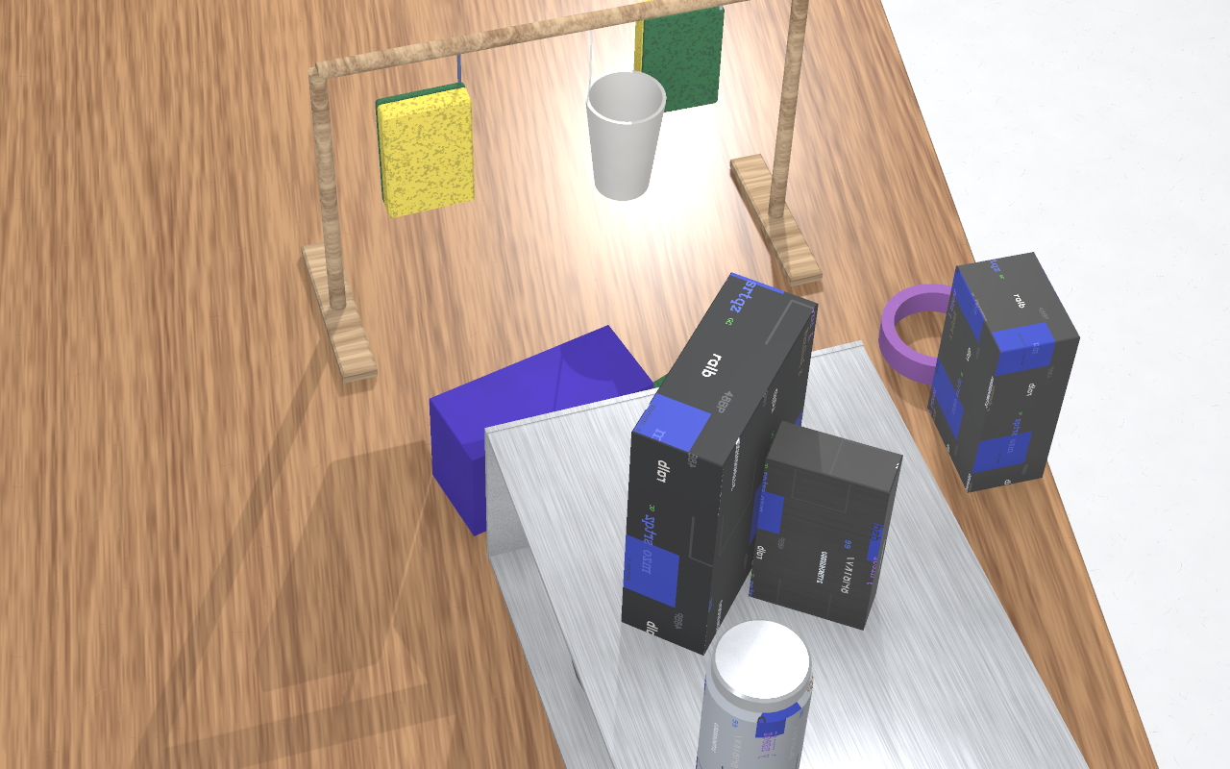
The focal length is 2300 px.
1. Find the depth of the box seen at <711, 459>. Answer in m.
1.43
2. what depth is the sponge seen at <682, 55> at
Answer in m.
1.90
3. In three-dimensional space, how far apart are the sponge seen at <682, 55> and the box seen at <711, 459> (m)?
0.56
4. the point at <156, 576> further than 4 m from cam
no
5. Estimate depth: the point at <191, 49>. Answer in m.
2.22
6. How far off is the point at <323, 259> from whoever took this picture (m)?
2.02
